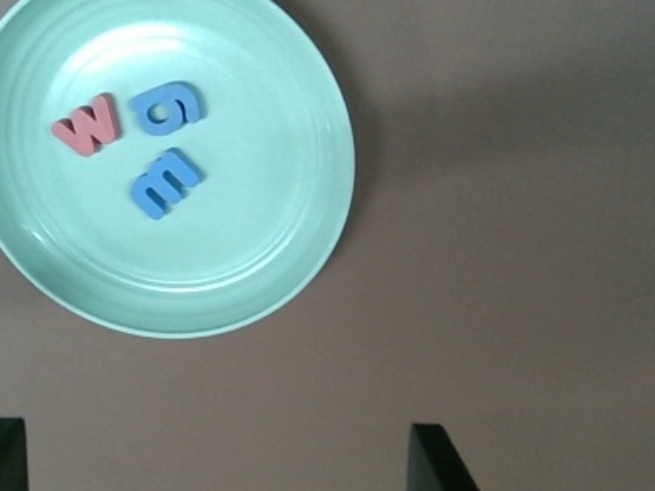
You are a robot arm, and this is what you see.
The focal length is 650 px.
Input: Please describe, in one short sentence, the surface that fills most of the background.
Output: The background is a plain, brownish-grey flat surface.
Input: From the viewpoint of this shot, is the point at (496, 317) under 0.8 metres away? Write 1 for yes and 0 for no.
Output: 1
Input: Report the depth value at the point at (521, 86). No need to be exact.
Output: Measured from the camera, the point at (521, 86) is 0.33 metres away.
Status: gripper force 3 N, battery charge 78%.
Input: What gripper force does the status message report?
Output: The reported gripper force is 3 N.
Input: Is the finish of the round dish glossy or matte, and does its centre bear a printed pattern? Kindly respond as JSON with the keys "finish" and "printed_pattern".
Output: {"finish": "glossy", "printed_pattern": false}
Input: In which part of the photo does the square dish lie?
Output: The dish is round rather than square, and it lies in the upper left of the photo.
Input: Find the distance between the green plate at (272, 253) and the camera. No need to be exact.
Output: Looking through the camera, the green plate at (272, 253) is about 0.35 metres away.
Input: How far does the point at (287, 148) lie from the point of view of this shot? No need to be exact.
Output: Along the camera's viewing axis, the point at (287, 148) is 0.33 metres out.
